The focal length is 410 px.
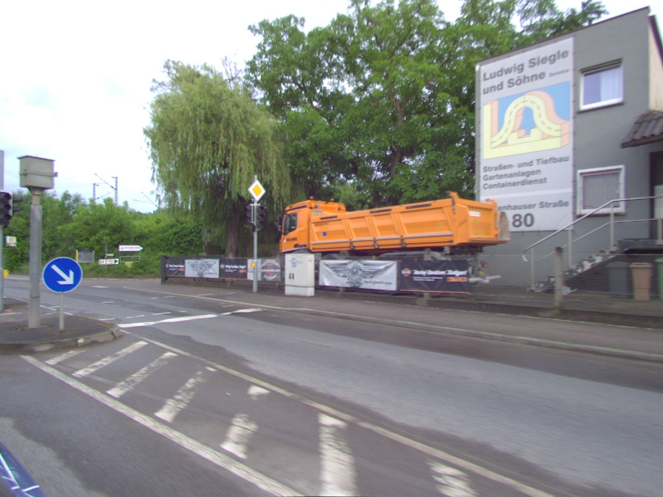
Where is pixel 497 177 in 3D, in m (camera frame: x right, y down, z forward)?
(5.94, -2.49, 14.85)

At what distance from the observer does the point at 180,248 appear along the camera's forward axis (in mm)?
40410

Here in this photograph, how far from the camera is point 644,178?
39.3 ft

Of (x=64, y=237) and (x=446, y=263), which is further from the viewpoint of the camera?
(x=64, y=237)

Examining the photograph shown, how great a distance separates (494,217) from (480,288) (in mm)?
3839

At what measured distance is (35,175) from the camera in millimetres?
7329

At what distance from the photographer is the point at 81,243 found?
1456 inches

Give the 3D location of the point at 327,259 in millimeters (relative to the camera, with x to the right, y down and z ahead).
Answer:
(-145, 344, 13125)

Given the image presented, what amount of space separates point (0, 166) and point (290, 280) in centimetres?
869

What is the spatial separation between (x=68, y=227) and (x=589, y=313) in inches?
1554

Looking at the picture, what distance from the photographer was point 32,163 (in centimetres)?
736

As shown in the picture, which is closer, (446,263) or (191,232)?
(446,263)

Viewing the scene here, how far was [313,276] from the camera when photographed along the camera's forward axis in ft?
44.1

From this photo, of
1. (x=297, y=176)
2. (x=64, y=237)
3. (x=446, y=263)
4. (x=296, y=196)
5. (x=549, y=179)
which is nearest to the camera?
(x=446, y=263)

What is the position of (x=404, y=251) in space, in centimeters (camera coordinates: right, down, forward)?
(232, 9, 1321)

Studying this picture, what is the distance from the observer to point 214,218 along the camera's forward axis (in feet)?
83.7

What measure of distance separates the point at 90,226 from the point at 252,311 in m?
30.5

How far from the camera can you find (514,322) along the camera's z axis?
8528mm

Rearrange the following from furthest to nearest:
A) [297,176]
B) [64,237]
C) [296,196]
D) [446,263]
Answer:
[64,237], [296,196], [297,176], [446,263]

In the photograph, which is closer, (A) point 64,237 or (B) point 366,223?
(B) point 366,223

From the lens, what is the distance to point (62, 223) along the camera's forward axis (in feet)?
124

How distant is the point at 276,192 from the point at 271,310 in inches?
478

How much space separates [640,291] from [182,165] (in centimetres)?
1847
